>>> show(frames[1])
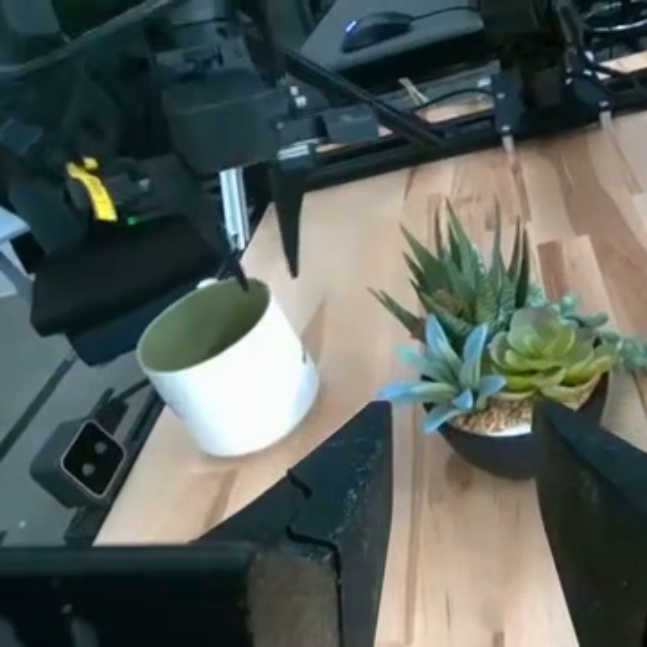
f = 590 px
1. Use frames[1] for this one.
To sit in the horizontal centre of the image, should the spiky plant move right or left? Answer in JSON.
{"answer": "left"}
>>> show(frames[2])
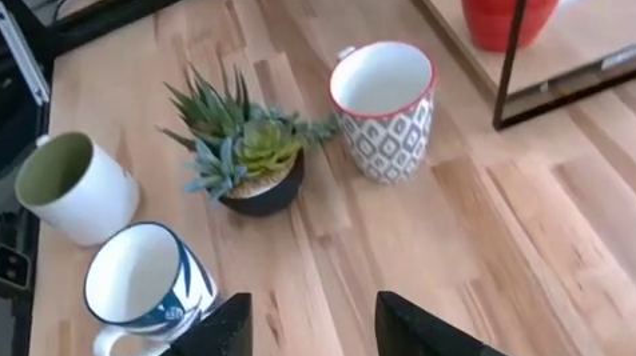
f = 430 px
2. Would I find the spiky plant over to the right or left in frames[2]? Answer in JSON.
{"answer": "left"}
